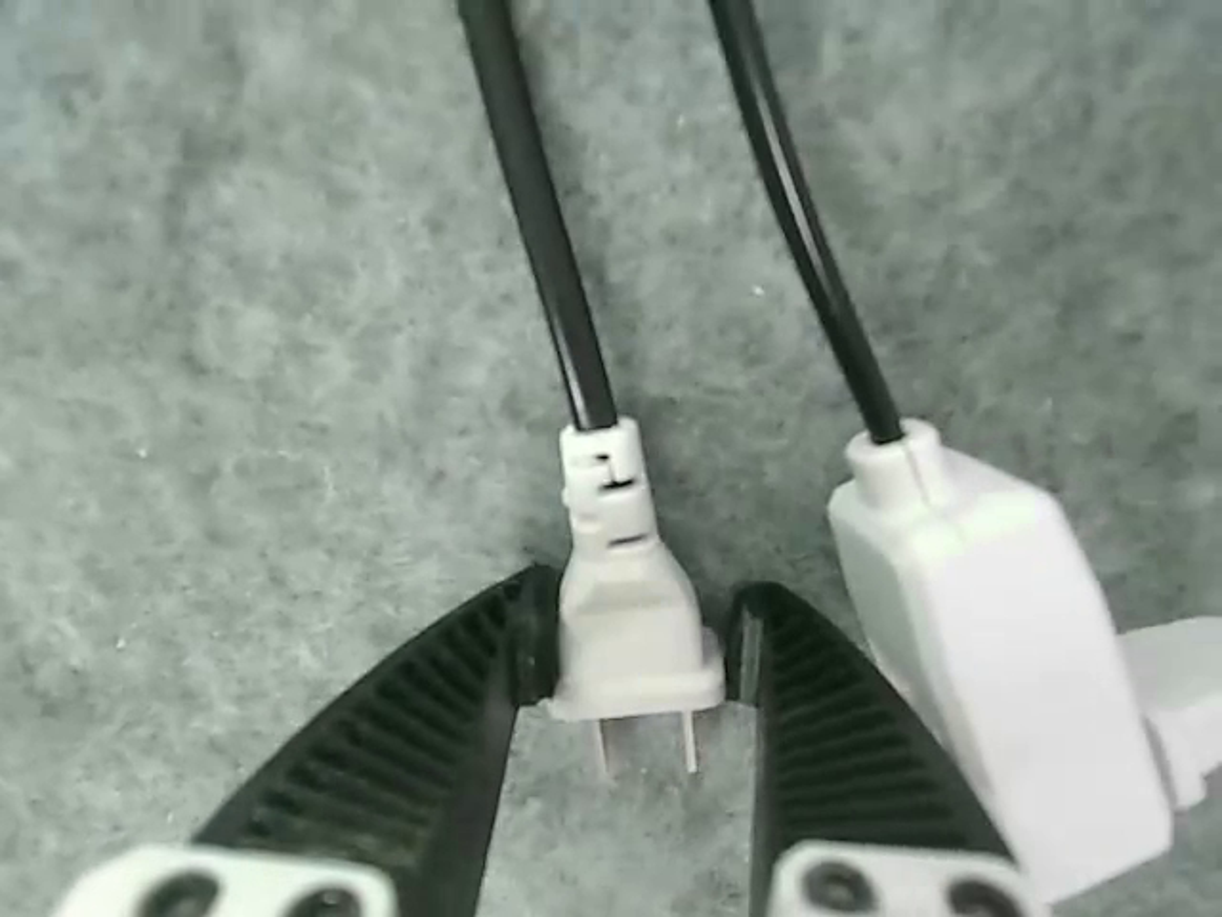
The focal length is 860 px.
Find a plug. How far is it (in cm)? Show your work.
Location: (638, 654)
Endpoints: (636, 425), (636, 715)
Apparent size = 715 - 425 = 290 px
True size ~ 3.9 cm
Depth = focal length * true size / apparent size = 860 * 3.9 / 290 = 11.6 cm
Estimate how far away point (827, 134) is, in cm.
10.4
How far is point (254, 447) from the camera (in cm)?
11.5
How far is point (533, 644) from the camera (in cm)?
11.1
